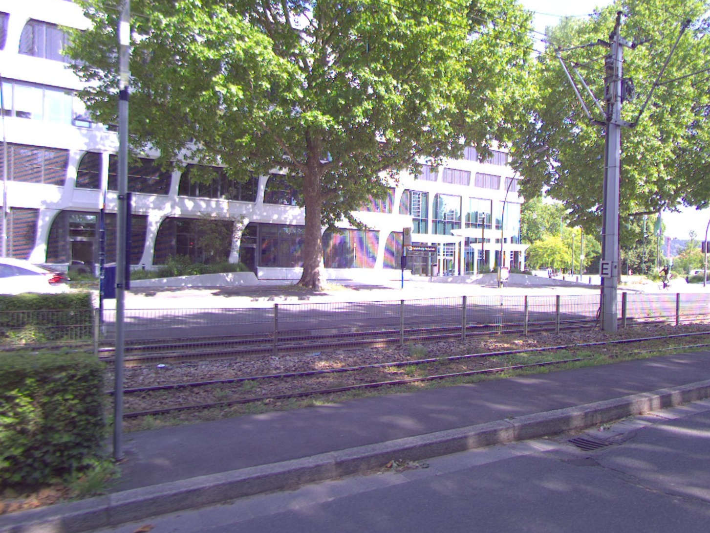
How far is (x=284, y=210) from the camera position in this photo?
117ft

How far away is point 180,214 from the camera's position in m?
32.7

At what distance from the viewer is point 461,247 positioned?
67.8 metres

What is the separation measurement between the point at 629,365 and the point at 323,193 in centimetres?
1939

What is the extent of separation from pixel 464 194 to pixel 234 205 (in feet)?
138

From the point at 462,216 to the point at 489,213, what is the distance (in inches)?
215

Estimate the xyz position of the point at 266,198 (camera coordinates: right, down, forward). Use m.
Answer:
(-6.52, -4.82, 35.56)

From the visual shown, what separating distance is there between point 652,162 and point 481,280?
44.7ft

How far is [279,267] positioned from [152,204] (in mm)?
9423

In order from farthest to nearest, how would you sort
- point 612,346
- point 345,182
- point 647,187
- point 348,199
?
point 647,187
point 348,199
point 345,182
point 612,346

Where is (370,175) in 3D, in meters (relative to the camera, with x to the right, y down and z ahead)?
(0.87, -4.90, 27.11)

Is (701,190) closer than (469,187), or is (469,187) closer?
(701,190)

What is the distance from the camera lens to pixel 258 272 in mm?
34839

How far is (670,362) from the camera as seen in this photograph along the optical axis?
285 inches

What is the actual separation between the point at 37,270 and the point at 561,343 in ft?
39.0

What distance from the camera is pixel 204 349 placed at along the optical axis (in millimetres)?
8281

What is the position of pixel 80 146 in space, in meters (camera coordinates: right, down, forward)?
(-16.53, -6.96, 29.66)

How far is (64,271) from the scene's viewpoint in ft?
39.0

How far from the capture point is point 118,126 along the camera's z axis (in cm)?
360

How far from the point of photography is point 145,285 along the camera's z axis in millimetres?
22129

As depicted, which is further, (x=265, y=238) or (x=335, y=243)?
(x=335, y=243)

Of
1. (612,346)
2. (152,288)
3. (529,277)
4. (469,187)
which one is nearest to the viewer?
(612,346)

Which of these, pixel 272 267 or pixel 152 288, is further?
pixel 272 267
